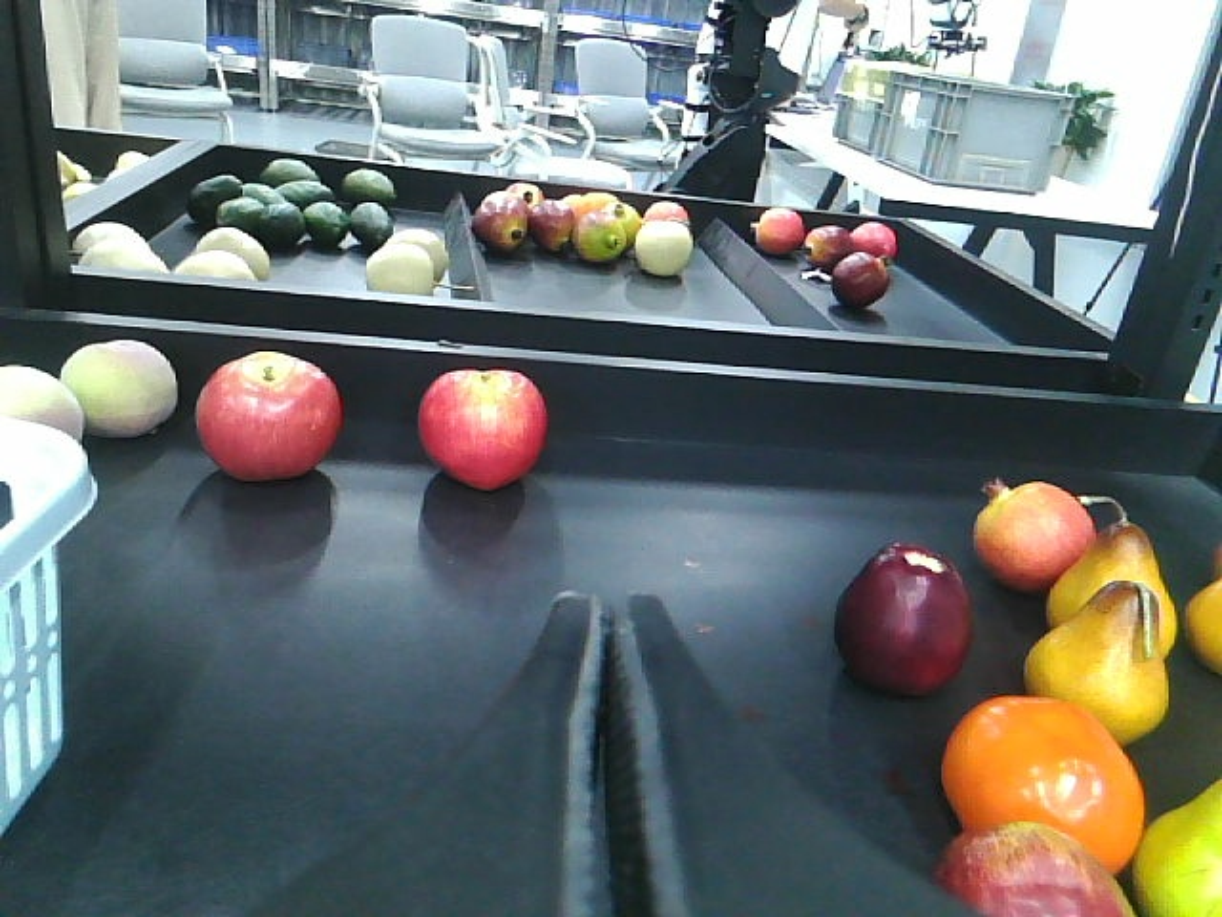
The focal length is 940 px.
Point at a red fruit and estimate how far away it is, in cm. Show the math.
Position in the image: (1033, 530)
Edge pixels: (1032, 591), (1036, 482)
Apparent size = √((1036 − 1032)² + (591 − 482)²) = 109 px
True size ≈ 7.7 cm
Distance = focal length × true size / apparent size = 940 × 7.7 / 109 = 66.4 cm
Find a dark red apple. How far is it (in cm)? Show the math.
Position in the image: (905, 610)
Edge pixels: (882, 688), (928, 550)
Apparent size = √((928 − 882)² + (688 − 550)²) = 145 px
True size ≈ 8.4 cm
Distance = focal length × true size / apparent size = 940 × 8.4 / 145 = 54.5 cm
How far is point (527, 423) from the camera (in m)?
0.710
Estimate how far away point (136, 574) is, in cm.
58.3
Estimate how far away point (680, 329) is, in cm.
94.2
